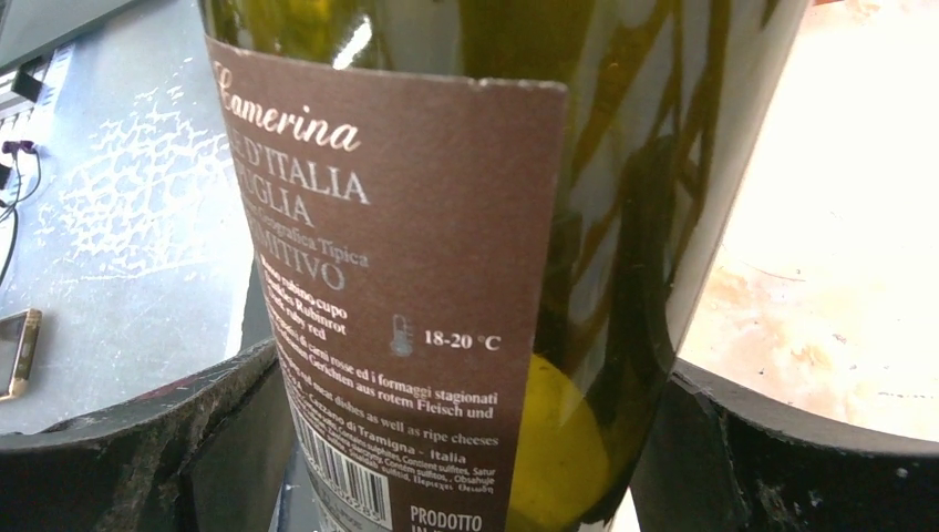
how much distance between gripper fingers and the bottle at pixel <491, 146>
Options: 6.2 cm | 10.6 cm
10.6 cm
